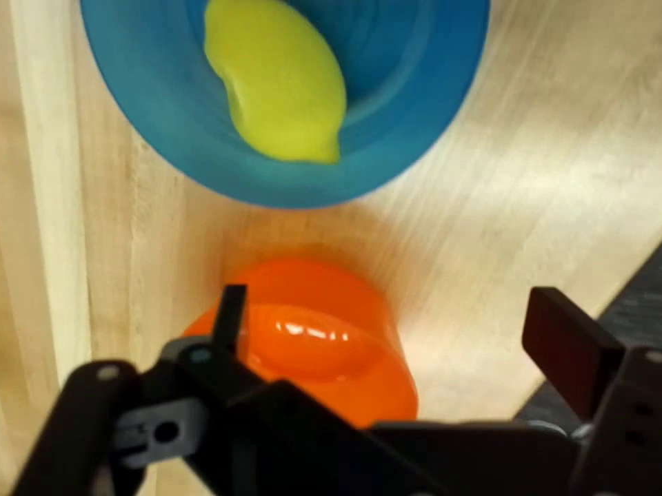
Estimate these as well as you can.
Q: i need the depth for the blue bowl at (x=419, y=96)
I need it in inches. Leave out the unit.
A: 6.9
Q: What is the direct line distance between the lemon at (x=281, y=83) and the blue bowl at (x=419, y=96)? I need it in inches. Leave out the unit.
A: 1.9
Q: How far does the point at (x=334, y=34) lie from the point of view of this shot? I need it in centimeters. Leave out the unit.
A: 19.0
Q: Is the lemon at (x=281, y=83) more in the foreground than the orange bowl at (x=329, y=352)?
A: yes
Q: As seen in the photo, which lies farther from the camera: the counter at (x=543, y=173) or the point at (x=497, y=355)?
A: point at (x=497, y=355)
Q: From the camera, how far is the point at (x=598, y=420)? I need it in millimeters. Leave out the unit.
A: 91
